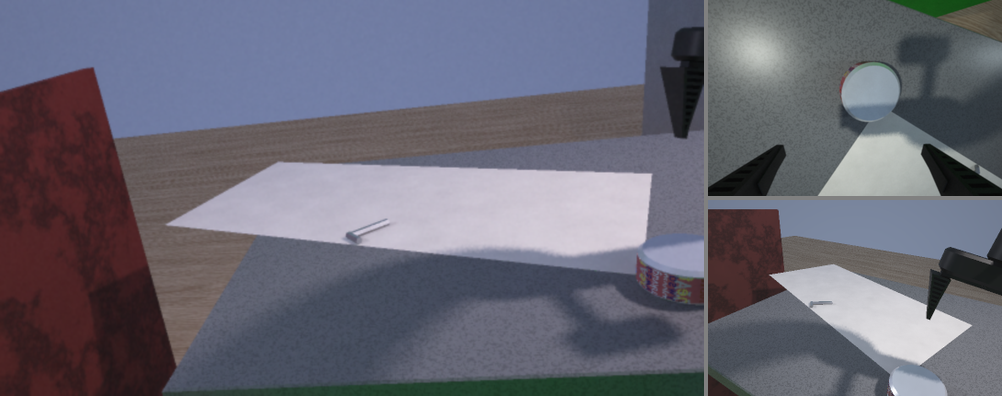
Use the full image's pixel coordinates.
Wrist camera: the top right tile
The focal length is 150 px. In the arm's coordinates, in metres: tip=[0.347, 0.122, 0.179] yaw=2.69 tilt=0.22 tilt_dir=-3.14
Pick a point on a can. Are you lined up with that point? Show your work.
Can: at (869, 90)
Spot straight below the gripper: (837, 99)
Gap right in the image ≈ 0.040 m
Gap up in the image ≈ 0.020 m
Image right, in the arm's axes = (cos(yaw), sin(yaw)) = (cos(2.69), sin(2.69)) = (-0.900, 0.436)
Image up, in the arm's axes = (-sin(yaw), cos(yaw)) = (-0.436, -0.900)
Move = gap right · image right + gap up · image up = 0.040 · (-0.900, 0.436) + 0.020 · (-0.436, -0.900) = (-0.045, -0.001) m
New position = tip + move = (0.347, 0.122) + (-0.045, -0.001) = (0.302, 0.121) m
Distance to move = √((-0.045)² + (-0.001)²) = 0.045 m
Lined up (within 0.02 m)? 0.045 ≥ 0.02, so no
